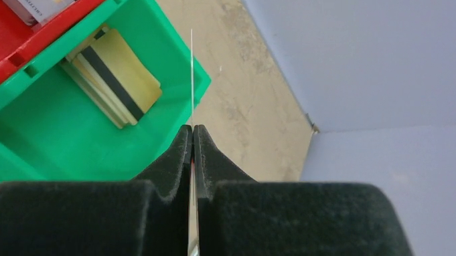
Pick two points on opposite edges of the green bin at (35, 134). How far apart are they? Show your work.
Actual span ≈ 17.7 cm
Edges: (2, 181), (181, 39)
Span in pixels = √((181 - 2)² + (181 - 39)²) = 228 px
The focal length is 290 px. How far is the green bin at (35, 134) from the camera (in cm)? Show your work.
Depth = focal length × actual span / span in pixels = 290 × 17.7 / 228 = 22.5 cm
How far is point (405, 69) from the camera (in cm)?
47.8
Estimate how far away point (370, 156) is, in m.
0.549
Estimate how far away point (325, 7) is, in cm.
48.0
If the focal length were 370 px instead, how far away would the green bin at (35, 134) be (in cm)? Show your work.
Depth = focal length × actual span / span in pixels = 370 × 17.7 / 228 = 28.7 cm
